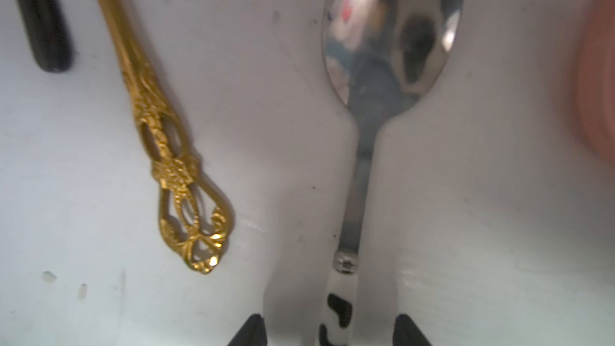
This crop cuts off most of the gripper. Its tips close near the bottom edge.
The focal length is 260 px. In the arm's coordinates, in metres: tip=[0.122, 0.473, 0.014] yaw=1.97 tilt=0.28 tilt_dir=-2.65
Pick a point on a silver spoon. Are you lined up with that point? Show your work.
Silver spoon: pixel (393, 4)
Going straight down, the gripper lands at: (329, 329)
Error right in the picture: about 0.018 m
Error up in the picture: about 0.100 m
Picture right, in the arm's axes = (cos(yaw), sin(yaw)) = (cos(1.97), sin(1.97)) = (-0.389, 0.921)
Picture up, in the arm's axes = (-sin(yaw), cos(yaw)) = (-0.921, -0.389)
Move = error right * picture right + error up * picture up = 0.018 * (-0.389, 0.921) + 0.100 * (-0.921, -0.389) = (-0.099, -0.022) m
Target = tip + move = (0.122, 0.473) + (-0.099, -0.022) = (0.023, 0.451) m
Length of the move = sqrt((-0.099)^2 + (-0.022)^2) = 0.101 m
Lined up (within 0.02 m)? 0.101 >= 0.02, so no
